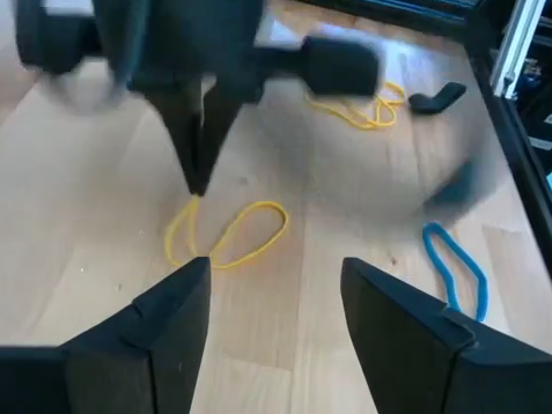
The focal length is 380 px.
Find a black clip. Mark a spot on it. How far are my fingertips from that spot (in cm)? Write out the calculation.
Where the fingertips would meet: at (275, 274), depth ≈ 11.0 cm
Black clip: at (436, 98), depth ≈ 36.5 cm
Ahead = object depth - fingertip depth = 36.5 - 11.0 = 25.5 cm
Right of the fingertips ≈ 18.3 cm
Down from the fingertips ≈ -12.8 cm
Straight-line distance = sqrt(ahead^2 + right^2 + down^2) = sqrt(25.5^2 + 18.3^2 + (-12.8)^2) = 33.9 cm
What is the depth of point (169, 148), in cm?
28.9
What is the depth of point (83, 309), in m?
0.208
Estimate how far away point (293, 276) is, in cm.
24.0
